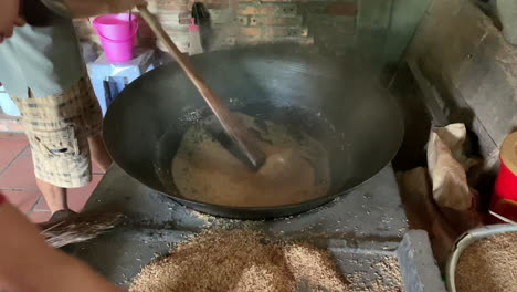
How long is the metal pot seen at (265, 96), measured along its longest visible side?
around 0.94m
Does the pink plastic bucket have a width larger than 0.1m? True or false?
true
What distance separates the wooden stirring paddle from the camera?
around 1.97m
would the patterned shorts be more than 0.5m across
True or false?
false
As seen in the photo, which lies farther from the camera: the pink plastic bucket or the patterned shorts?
the pink plastic bucket
